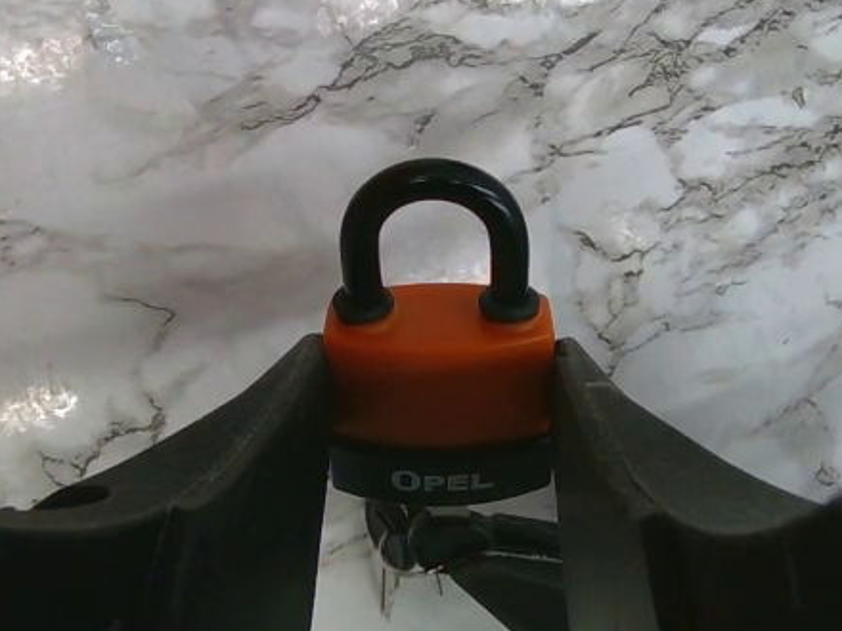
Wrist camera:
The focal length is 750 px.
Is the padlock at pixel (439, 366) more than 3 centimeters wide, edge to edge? Yes
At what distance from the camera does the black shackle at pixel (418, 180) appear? 13 centimeters
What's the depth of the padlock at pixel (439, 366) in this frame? 13 centimeters
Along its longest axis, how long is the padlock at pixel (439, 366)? 6 centimeters
